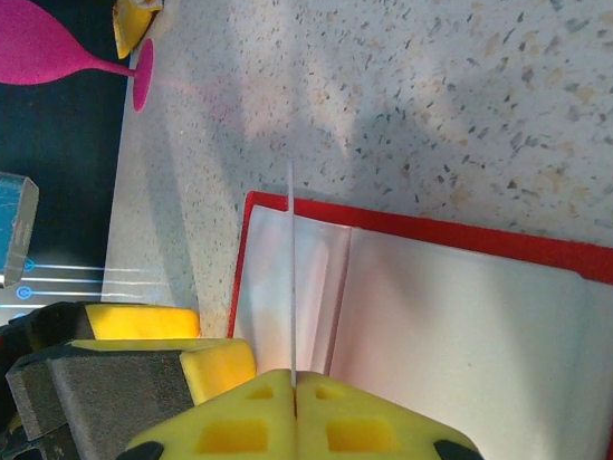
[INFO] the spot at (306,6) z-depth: 7.1 inches.
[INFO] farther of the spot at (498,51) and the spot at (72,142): The spot at (72,142).
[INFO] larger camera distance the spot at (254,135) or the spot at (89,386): The spot at (254,135).
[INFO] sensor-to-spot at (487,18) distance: 4.2 inches.
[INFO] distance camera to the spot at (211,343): 5.9 inches.
